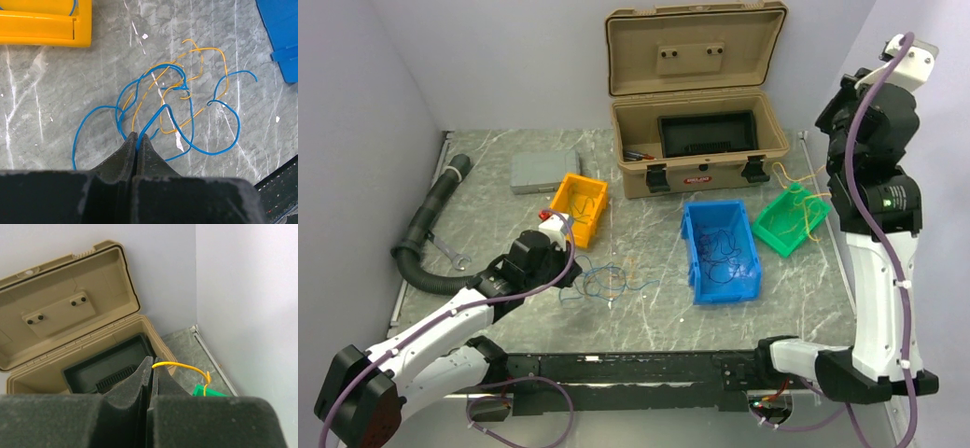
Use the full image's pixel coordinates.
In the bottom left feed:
Can you tell how far point [250, 274] is from the camera? -> Looking through the camera, point [250, 274] is about 0.39 m away.
Give me the direct distance from point [278, 362] to point [226, 333]. -> The segment joining point [278, 362] and point [226, 333] has a length of 0.20 m.
Is point [212, 382] at less than 2 m from the camera? -> yes
Depth reading at point [89, 406]? -> From the viewpoint of this photo, point [89, 406] is 0.03 m away.
Tell me the distance from the viewpoint to point [200, 332]. -> The depth at point [200, 332] is 0.82 m.
